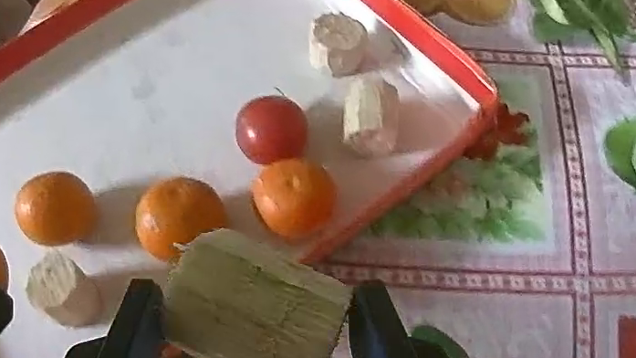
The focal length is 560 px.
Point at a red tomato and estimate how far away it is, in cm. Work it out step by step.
Location: (272, 128)
Edges: (235, 129), (307, 129)
Apparent size = 307 − 235 = 72 px
True size ≈ 3.0 cm
Distance from the camera = focal length × true size ÷ apparent size = 560 × 3.0 ÷ 72 = 23.3 cm
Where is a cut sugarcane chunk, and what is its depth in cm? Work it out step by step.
Location: (369, 128)
Edges: (368, 157), (373, 77)
Apparent size = √((373 − 368)² + (157 − 77)²) = 80 px
True size ≈ 3.4 cm
Distance from the camera = focal length × true size ÷ apparent size = 560 × 3.4 ÷ 80 = 23.8 cm
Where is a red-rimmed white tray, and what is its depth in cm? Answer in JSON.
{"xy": [125, 90], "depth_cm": 29.7}
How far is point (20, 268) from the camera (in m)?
0.245
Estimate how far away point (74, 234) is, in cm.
23.3
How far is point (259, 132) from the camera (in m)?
0.234
